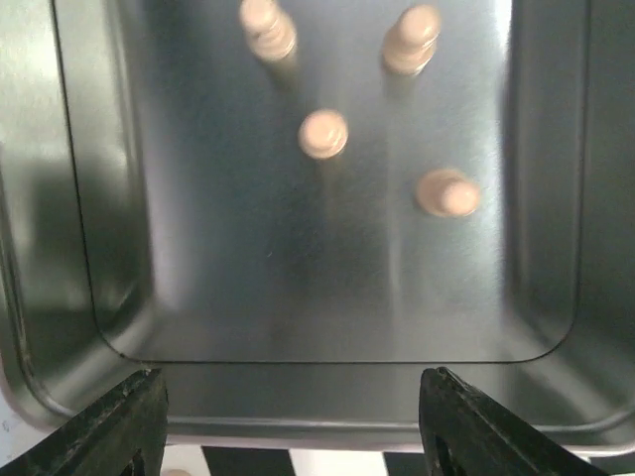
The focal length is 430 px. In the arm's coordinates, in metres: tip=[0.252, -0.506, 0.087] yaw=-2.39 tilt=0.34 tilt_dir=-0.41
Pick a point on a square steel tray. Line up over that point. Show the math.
Square steel tray: at (41, 327)
Going straight down, the gripper lands at: (317, 304)
Offset right in the image ≈ -0.089 m
Offset up in the image ≈ 0.000 m
Image right, in the arm's axes = (cos(yaw), sin(yaw)) = (cos(-2.39), sin(-2.39)) = (-0.731, -0.683)
Image up, in the arm's axes = (-sin(yaw), cos(yaw)) = (0.683, -0.731)
Move = offset right × image right + offset up × image up = -0.089 × (-0.731, -0.683) + 0.000 × (0.683, -0.731) = (0.065, 0.061) m
Target = tip + move = (0.252, -0.506) + (0.065, 0.061) = (0.317, -0.445) m
Distance to move = √(0.065² + 0.061²) = 0.089 m
Lined up before the move (within 0.02 m)? 0.089 ≥ 0.02, so no
